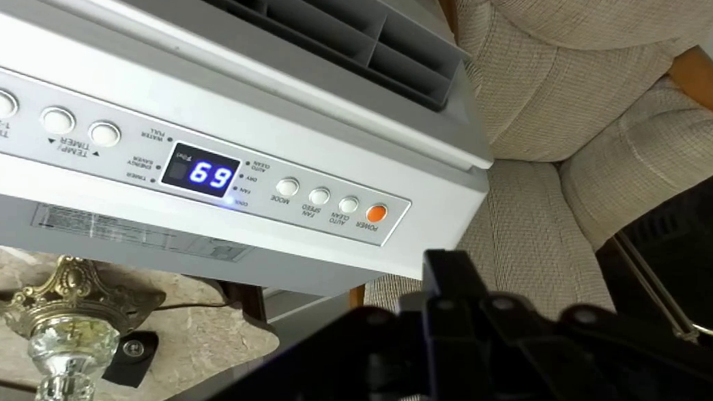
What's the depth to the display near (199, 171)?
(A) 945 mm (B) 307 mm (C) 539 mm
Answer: (B)
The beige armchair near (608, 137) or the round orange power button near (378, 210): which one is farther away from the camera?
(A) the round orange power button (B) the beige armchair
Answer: (B)
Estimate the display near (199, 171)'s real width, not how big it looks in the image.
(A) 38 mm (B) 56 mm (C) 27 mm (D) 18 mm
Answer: (A)
